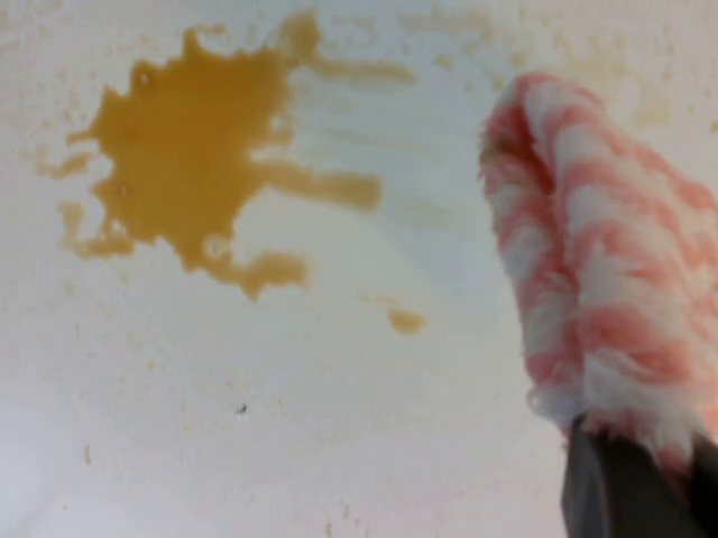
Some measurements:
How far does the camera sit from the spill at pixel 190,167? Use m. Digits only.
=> 0.319
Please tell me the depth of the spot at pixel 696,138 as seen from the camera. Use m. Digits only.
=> 0.277
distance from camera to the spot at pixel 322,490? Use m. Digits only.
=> 0.296
